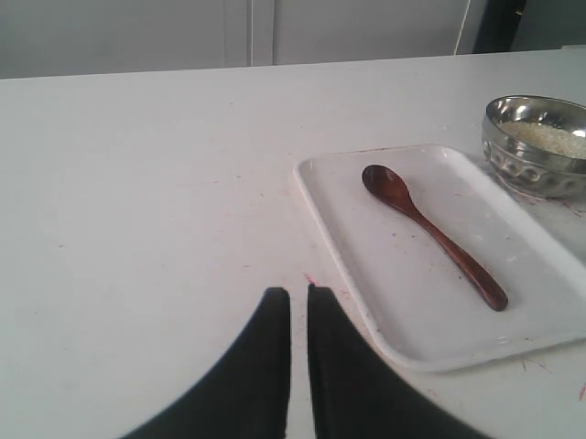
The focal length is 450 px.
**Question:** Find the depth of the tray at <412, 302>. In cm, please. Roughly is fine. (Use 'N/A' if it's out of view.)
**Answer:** 37

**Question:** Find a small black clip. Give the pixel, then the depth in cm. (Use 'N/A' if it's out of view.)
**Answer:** N/A

